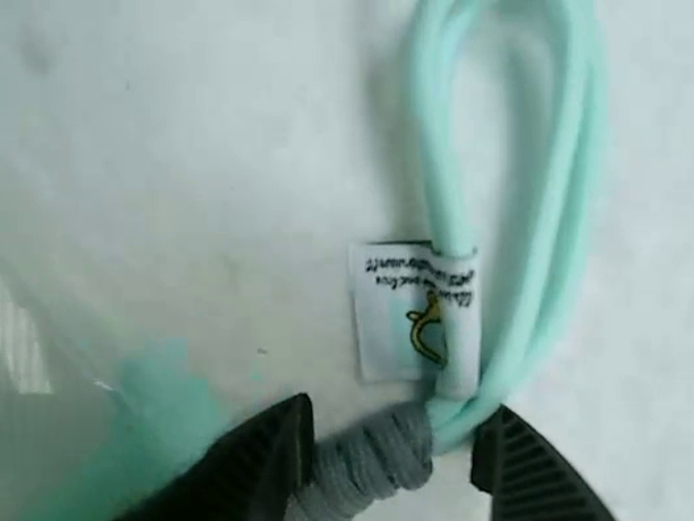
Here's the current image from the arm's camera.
<question>What's the actual width across the small white tag?</question>
<answer>Approximately 2.8cm.</answer>
